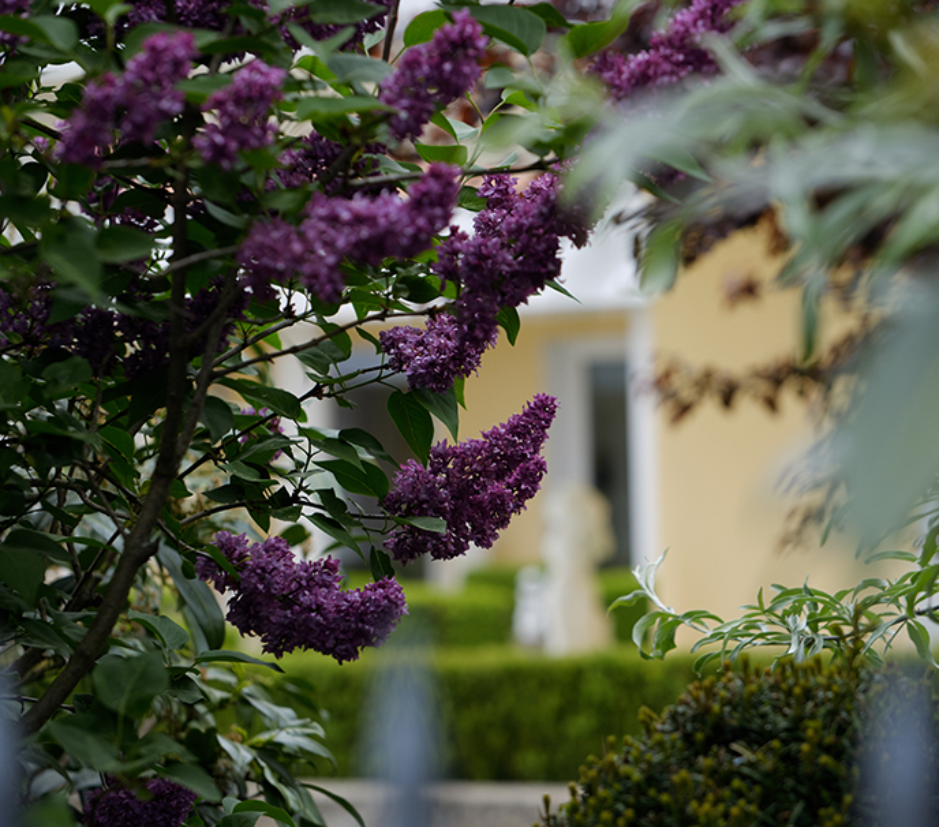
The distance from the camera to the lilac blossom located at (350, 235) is 101.5 centimetres.
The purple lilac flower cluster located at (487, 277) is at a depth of 106.1 centimetres.
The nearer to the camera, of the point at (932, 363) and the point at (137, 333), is the point at (932, 363).
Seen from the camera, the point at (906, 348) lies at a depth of 92.6 centimetres.
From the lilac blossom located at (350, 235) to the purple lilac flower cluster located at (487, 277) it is 12.0 centimetres.
